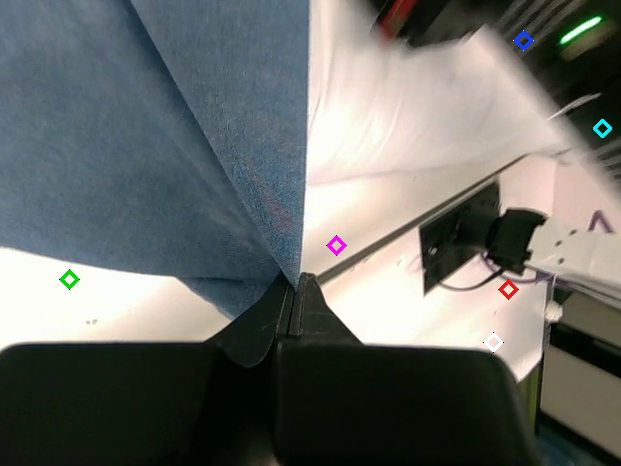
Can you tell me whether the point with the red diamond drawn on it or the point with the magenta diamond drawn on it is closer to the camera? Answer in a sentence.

Of the two, the point with the red diamond drawn on it and the point with the magenta diamond drawn on it, the one nearest the camera is the point with the magenta diamond drawn on it.

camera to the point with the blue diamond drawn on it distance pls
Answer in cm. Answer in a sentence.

The point with the blue diamond drawn on it has a depth from the camera of 13.8 cm.

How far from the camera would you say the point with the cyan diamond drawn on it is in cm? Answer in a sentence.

The point with the cyan diamond drawn on it lies at roughly 13.5 cm from the camera.

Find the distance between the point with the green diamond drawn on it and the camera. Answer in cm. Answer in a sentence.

The camera sees the point with the green diamond drawn on it at a depth of 32.1 cm.

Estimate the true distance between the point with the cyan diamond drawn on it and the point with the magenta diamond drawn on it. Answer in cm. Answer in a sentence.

As the crow flies, the point with the cyan diamond drawn on it to the point with the magenta diamond drawn on it is 35.4 cm.

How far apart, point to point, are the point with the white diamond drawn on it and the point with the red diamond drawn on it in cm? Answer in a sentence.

The estimated distance from the point with the red diamond drawn on it to the point with the white diamond drawn on it is 12.0 cm.

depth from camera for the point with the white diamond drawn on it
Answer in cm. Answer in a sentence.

The distance between the lens and the point with the white diamond drawn on it is 80.6 cm.

